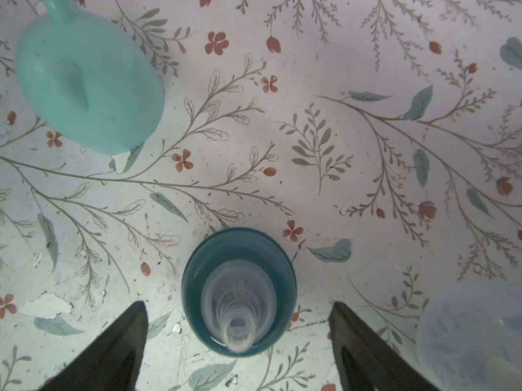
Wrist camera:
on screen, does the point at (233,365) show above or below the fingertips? Below
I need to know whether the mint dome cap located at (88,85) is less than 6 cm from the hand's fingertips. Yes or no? No
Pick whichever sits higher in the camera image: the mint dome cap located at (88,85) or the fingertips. The mint dome cap located at (88,85)
